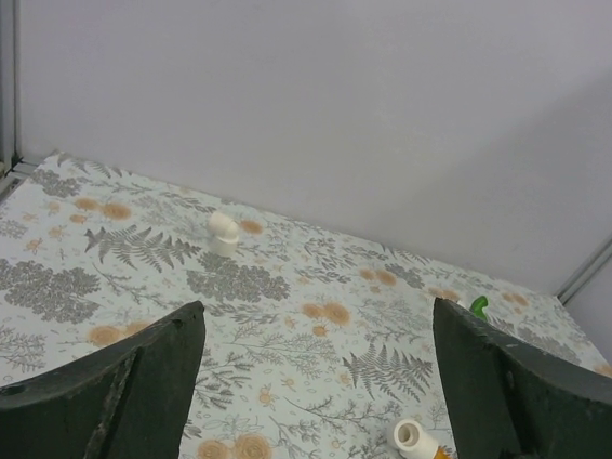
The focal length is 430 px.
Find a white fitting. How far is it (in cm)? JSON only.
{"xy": [408, 437], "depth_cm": 47.0}
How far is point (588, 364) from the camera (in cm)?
83.1
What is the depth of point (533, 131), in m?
0.772
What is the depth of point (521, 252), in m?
0.953
